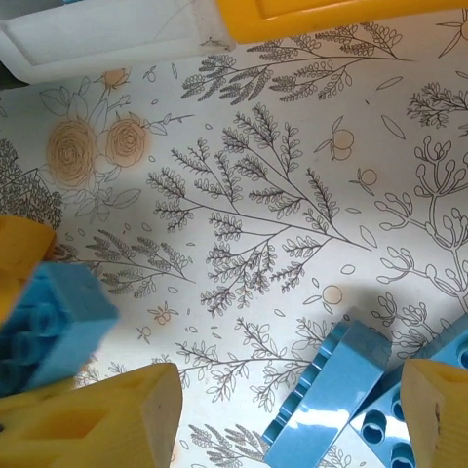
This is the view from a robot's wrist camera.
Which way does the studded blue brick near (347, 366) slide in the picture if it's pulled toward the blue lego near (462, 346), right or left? right
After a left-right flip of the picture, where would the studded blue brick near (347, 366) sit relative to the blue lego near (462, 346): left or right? right
